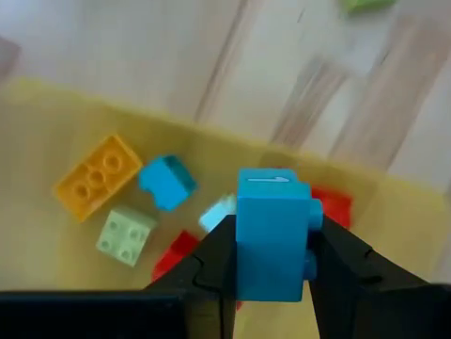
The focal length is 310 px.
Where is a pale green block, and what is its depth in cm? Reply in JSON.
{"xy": [124, 234], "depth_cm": 21.7}
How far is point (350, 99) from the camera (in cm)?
21.5
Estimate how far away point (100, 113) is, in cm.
22.8
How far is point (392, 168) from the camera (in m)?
0.220
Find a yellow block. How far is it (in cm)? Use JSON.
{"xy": [98, 169], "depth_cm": 20.9}
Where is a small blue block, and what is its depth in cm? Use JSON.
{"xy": [166, 181], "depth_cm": 19.7}
